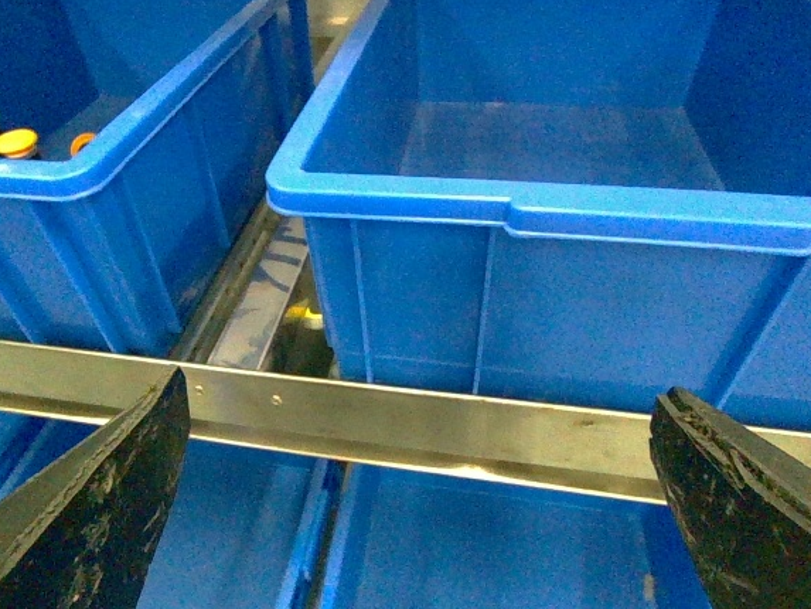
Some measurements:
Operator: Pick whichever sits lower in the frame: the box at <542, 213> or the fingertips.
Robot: The fingertips
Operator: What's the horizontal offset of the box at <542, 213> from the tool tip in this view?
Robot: Right 6.4 centimeters
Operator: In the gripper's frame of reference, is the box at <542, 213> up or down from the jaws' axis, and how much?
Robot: Down 2.7 centimeters
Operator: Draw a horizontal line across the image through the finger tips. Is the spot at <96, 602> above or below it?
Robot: Below
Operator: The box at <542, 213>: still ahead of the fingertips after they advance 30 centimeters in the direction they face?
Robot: No
